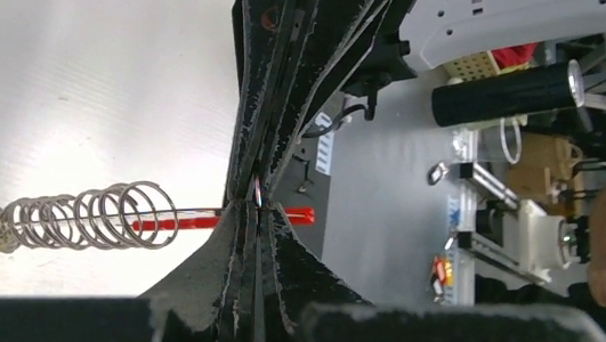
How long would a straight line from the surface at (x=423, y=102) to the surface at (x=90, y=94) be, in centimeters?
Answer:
57.7 cm
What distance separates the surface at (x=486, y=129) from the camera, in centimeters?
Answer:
91.8 cm
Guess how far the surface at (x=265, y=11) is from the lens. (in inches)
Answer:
5.1 in
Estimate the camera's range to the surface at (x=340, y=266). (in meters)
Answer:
0.596 m
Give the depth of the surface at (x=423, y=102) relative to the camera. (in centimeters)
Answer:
81.5 cm
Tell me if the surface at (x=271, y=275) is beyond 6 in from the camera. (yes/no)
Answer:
No
